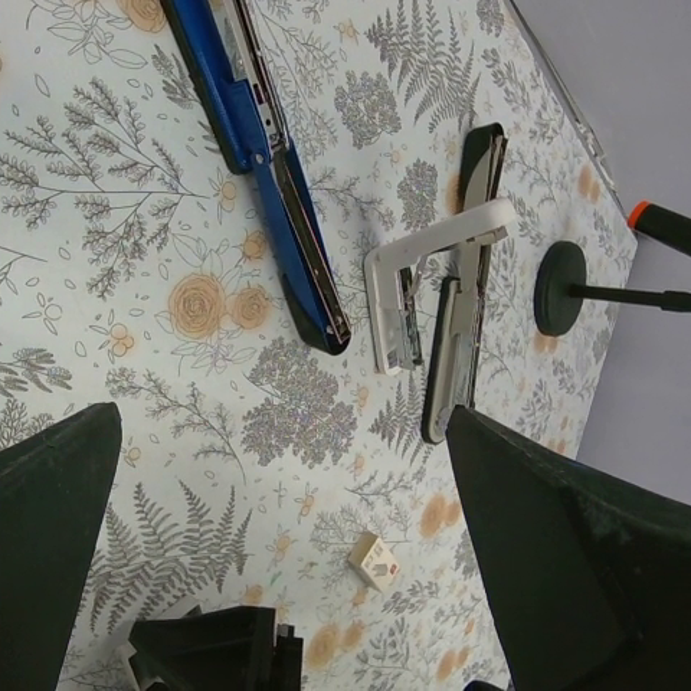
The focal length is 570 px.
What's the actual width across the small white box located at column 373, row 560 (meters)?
around 0.036m
